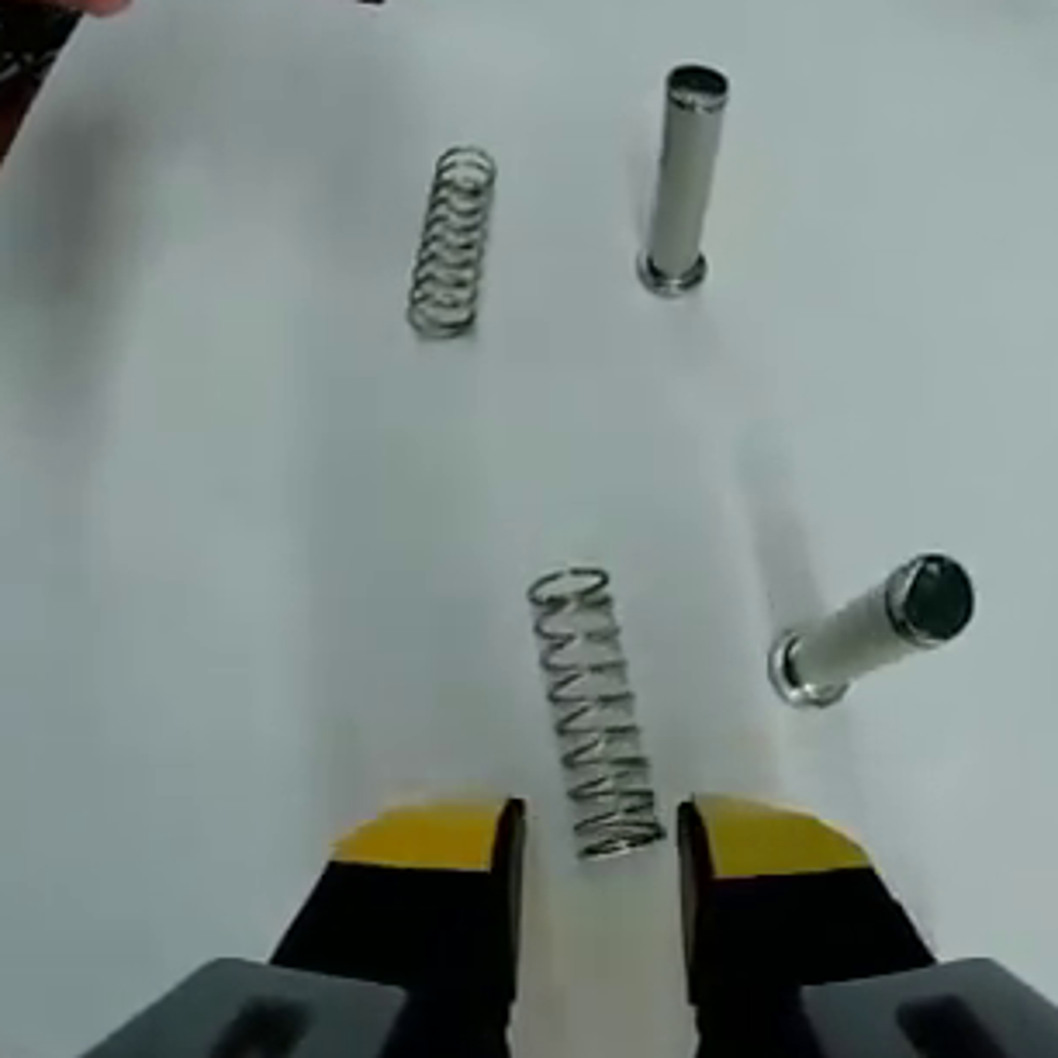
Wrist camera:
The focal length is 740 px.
Width-wise, the spring at (579, 627) comes in at 15 mm.
